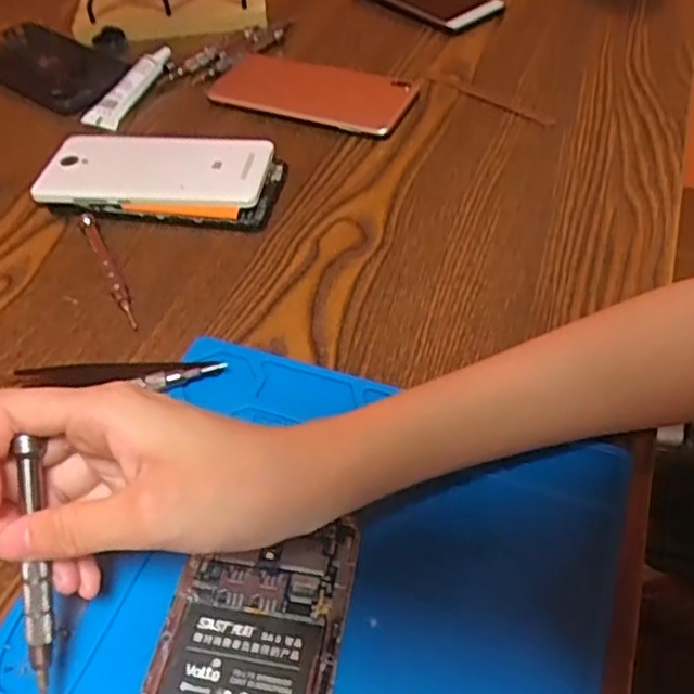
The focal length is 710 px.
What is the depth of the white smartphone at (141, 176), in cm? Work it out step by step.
Opposite edges: (49, 160), (280, 184)
Actual span parallel to the image plane ≈ 15.8 cm
Span in pixels = √((280 - 49)² + (184 - 160)²) = 232 px
Depth = focal length × actual span / span in pixels = 710 × 15.8 / 232 = 48.4 cm
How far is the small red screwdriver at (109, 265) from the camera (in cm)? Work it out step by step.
Opposite edges: (82, 213), (137, 329)
Actual span parallel to the image plane ≈ 7.7 cm
Span in pixels = √((137 - 82)² + (329 - 213)²) = 128 px
Depth = focal length × actual span / span in pixels = 710 × 7.7 / 128 = 42.7 cm
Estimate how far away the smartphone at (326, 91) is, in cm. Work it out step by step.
Opposite edges: (221, 75), (406, 112)
Actual span parallel to the image plane ≈ 14.5 cm
Span in pixels = √((406 - 221)² + (112 - 75)²) = 189 px
Depth = focal length × actual span / span in pixels = 710 × 14.5 / 189 = 54.5 cm
